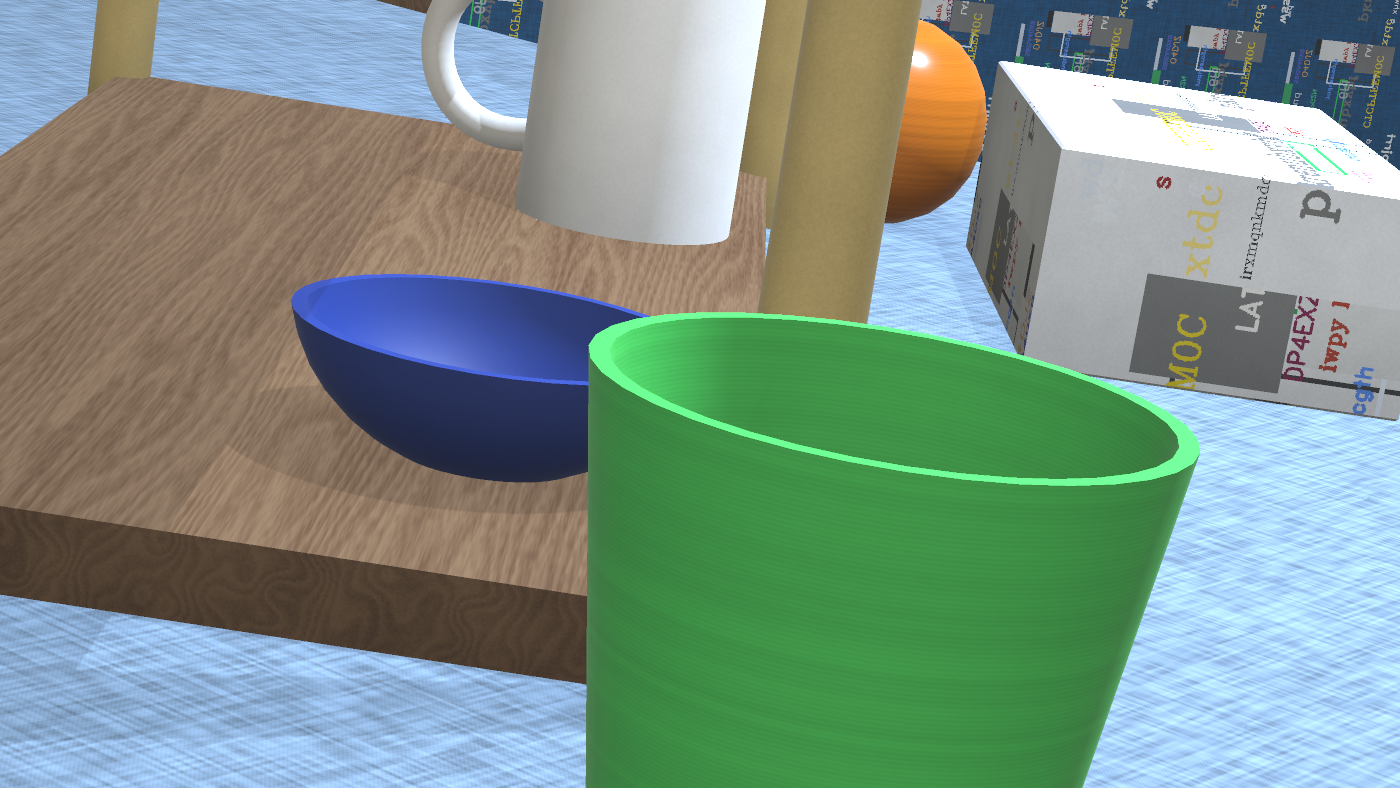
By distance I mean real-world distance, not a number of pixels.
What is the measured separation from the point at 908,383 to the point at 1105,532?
0.075m

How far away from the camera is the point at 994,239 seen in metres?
1.038

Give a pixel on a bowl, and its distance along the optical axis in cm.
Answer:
[453,399], 64.3 cm

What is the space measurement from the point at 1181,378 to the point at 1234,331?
20mm

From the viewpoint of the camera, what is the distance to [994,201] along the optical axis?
105.2 centimetres

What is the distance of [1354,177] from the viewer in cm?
95.1

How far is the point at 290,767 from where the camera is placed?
0.543 m

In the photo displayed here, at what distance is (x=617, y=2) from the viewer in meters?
0.926

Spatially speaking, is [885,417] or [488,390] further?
[488,390]

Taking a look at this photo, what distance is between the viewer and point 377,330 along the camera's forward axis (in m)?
0.708

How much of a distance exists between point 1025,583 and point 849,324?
8.4 cm

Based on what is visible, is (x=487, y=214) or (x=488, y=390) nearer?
(x=488, y=390)

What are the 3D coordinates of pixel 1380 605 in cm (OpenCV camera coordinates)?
(15.8, 4.9, 74.7)

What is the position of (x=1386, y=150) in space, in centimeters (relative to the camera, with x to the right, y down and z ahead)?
(107.2, -38.0, 502.5)

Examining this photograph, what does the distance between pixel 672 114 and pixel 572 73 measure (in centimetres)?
3.2

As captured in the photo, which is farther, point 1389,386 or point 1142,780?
point 1389,386

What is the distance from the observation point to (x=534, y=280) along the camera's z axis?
868mm

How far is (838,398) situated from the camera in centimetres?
49.9
